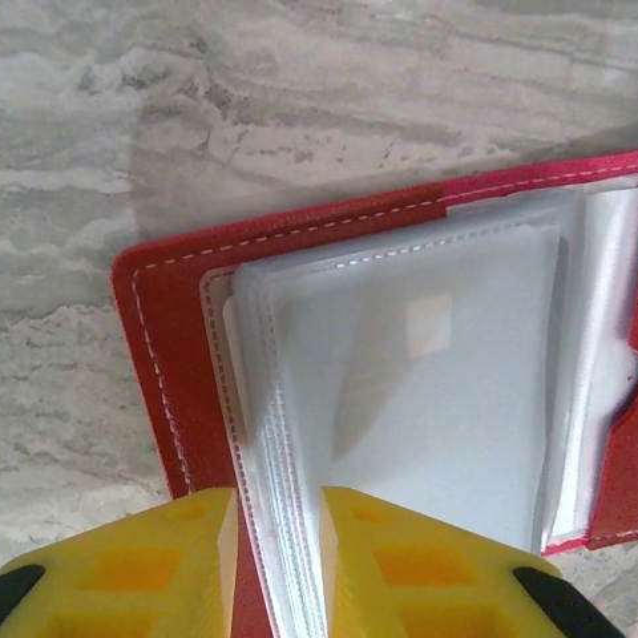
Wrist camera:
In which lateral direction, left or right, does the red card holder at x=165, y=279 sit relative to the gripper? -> Left, I think.
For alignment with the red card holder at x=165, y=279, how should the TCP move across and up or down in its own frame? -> Move the gripper 18 millimeters to the left and 42 millimeters up.
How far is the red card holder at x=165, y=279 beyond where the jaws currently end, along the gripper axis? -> Still 8 millimeters.
